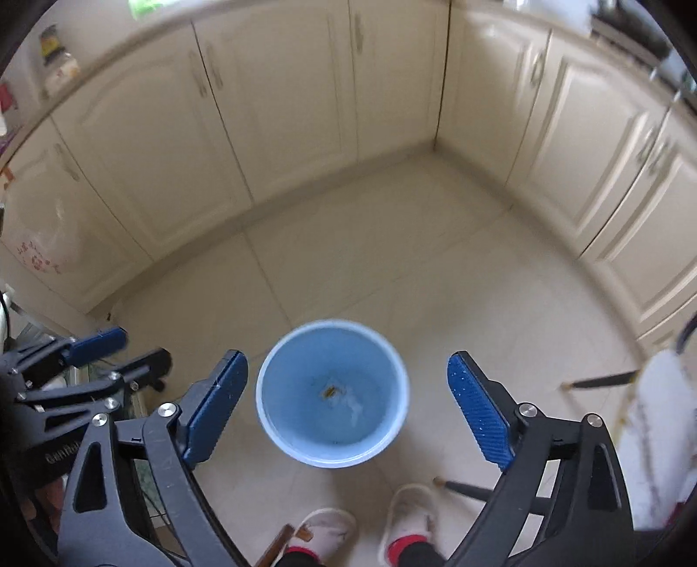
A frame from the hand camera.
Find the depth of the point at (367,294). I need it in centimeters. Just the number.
68.6
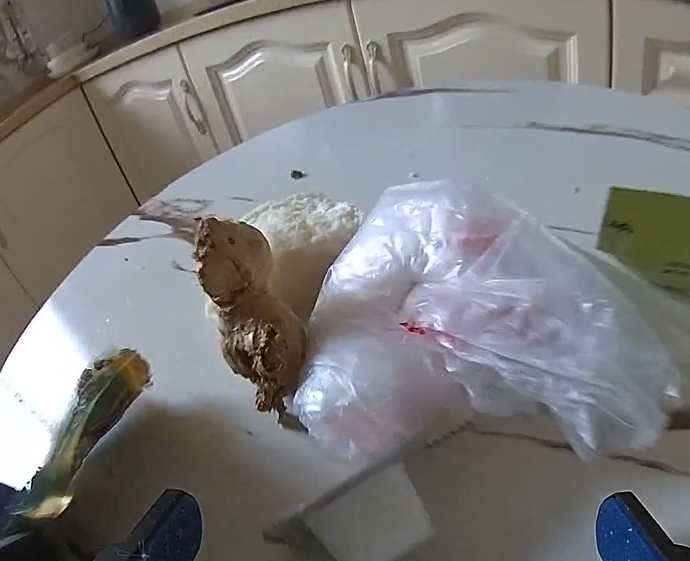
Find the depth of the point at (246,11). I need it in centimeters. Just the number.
73.9
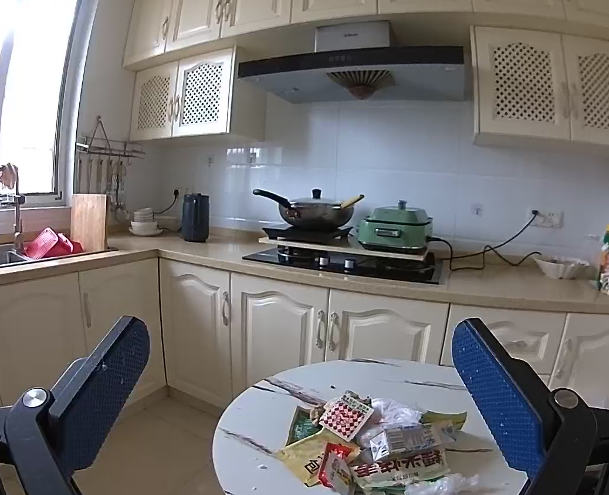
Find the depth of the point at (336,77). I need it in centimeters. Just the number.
126.2
